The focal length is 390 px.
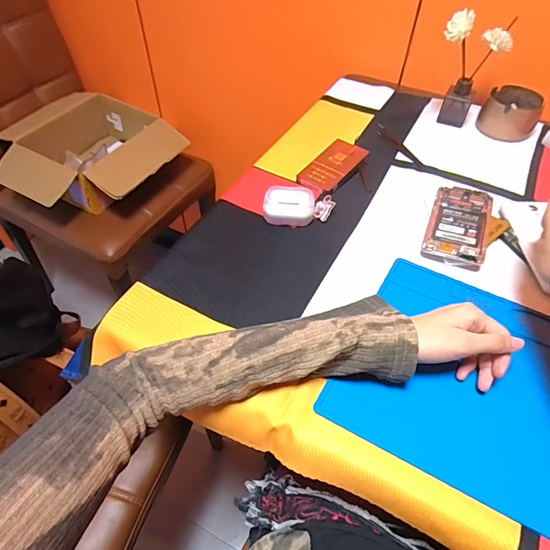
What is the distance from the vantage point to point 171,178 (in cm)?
108.9

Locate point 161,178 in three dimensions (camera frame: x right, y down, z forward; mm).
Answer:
(-299, -244, 1069)

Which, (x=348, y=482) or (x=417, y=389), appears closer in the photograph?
(x=348, y=482)

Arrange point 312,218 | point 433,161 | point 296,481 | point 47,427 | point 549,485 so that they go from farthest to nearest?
point 433,161 > point 312,218 > point 296,481 > point 549,485 > point 47,427

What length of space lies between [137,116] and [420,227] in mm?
961

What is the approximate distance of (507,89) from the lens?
701 millimetres

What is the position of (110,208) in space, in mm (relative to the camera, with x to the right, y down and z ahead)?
(-412, -159, 1011)

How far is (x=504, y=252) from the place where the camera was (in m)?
0.498

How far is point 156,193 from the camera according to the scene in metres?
1.056

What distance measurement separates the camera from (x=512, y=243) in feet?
1.654

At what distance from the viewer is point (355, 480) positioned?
0.331m

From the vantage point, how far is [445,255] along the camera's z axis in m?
0.478

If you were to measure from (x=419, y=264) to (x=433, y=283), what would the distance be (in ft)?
0.115

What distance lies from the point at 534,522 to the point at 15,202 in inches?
47.97

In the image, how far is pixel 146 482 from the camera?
586mm

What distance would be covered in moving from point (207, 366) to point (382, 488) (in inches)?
7.32

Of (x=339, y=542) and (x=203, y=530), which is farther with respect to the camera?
(x=203, y=530)

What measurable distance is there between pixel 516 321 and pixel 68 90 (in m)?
1.282

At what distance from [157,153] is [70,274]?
895 mm

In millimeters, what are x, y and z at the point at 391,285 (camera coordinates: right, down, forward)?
(134, 15, 457)

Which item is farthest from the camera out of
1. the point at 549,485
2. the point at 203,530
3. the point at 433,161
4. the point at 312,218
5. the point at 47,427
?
the point at 203,530

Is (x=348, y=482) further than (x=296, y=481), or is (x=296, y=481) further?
(x=296, y=481)

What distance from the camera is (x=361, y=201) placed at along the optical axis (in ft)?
1.834
